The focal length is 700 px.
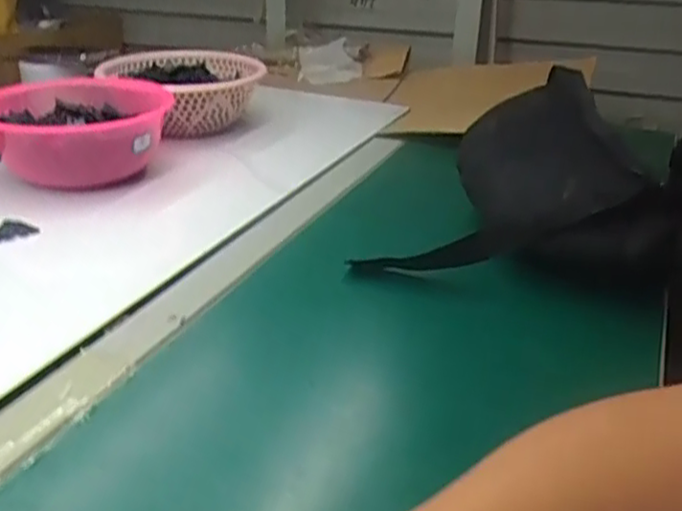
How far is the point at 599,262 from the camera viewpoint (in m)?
0.524

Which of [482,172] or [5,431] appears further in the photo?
[482,172]

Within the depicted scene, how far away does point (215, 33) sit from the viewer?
130.9 centimetres

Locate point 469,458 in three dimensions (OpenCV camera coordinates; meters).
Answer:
(0.117, 0.185, 0.642)

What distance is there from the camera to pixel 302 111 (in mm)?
1097

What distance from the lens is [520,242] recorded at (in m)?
0.533

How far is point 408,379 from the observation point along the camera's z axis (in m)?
0.612

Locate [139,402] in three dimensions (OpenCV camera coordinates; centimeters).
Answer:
(-11.7, 8.5, 40.2)

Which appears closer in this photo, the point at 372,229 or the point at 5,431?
the point at 5,431

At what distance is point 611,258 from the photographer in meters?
0.519

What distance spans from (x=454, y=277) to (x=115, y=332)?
257mm

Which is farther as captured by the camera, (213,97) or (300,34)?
(300,34)

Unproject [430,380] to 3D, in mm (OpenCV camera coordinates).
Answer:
(77, 108, 609)

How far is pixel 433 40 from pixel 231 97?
20.72 inches

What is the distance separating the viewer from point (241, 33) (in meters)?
1.267

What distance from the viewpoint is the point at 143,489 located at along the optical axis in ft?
1.118

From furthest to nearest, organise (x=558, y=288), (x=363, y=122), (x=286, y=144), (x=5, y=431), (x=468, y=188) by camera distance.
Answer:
(x=286, y=144), (x=363, y=122), (x=468, y=188), (x=558, y=288), (x=5, y=431)

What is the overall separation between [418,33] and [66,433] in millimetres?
986

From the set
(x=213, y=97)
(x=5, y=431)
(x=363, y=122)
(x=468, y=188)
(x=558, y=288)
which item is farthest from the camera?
(x=363, y=122)

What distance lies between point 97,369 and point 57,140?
275 mm

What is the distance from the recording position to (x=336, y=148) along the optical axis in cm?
114.8

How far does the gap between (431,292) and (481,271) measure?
42mm

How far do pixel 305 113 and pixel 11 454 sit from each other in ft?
2.665
